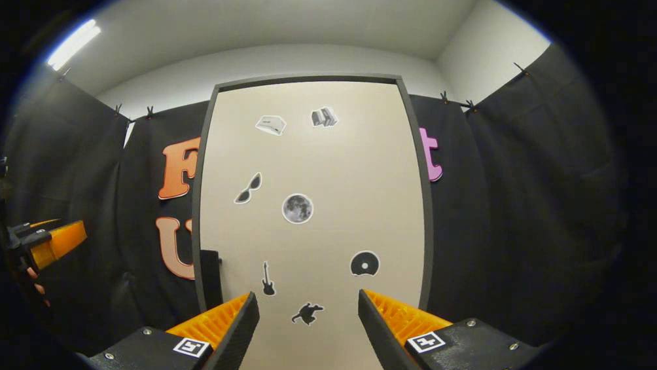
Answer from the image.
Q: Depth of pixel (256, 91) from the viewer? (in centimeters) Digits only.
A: 35.8
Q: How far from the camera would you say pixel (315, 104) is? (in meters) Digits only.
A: 0.354
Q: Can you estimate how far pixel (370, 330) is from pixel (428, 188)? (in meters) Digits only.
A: 0.279
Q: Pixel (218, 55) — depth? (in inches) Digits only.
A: 55.3
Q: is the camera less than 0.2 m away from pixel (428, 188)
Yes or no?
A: No
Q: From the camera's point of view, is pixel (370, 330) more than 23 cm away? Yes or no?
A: No
